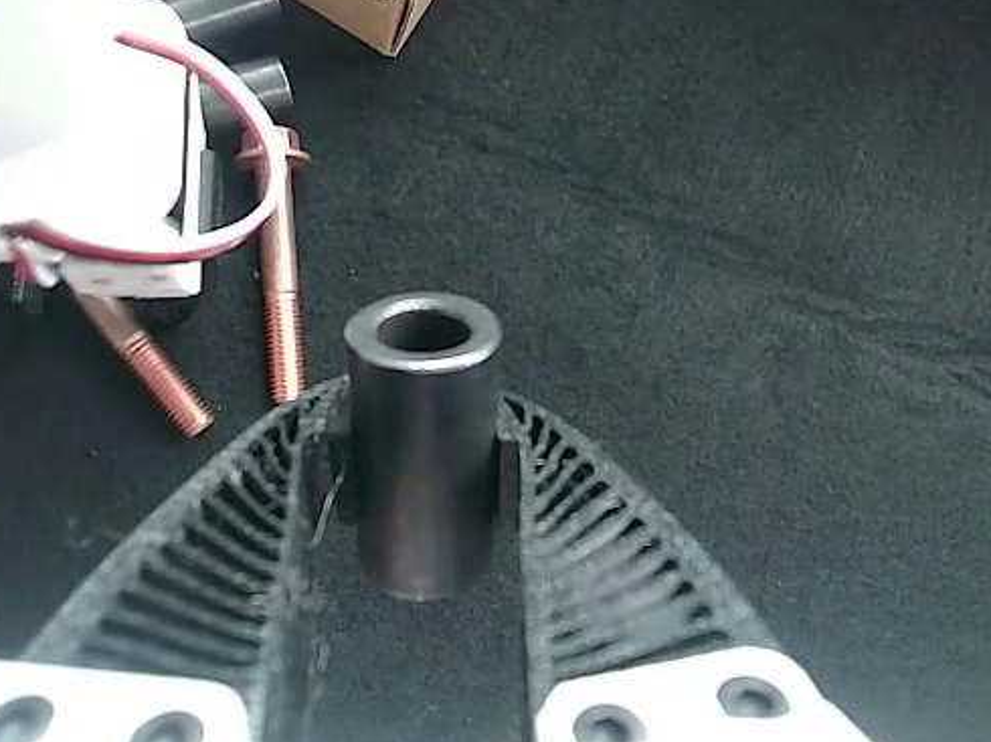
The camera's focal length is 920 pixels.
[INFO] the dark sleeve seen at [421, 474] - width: 20 mm.
